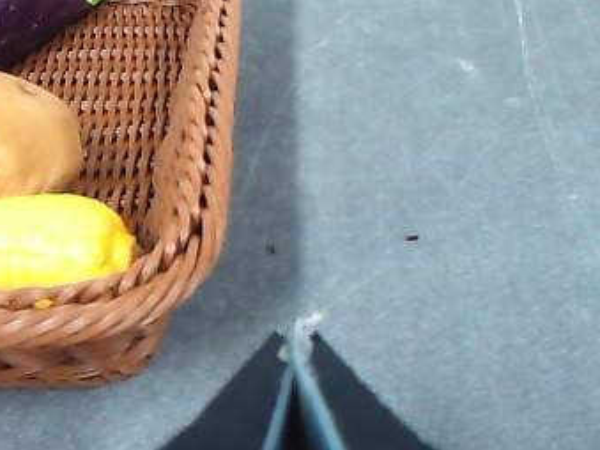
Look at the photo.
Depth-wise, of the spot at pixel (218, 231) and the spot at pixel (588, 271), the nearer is the spot at pixel (218, 231).
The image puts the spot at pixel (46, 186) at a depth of 0.267 m.
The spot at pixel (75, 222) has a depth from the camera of 0.237 m.
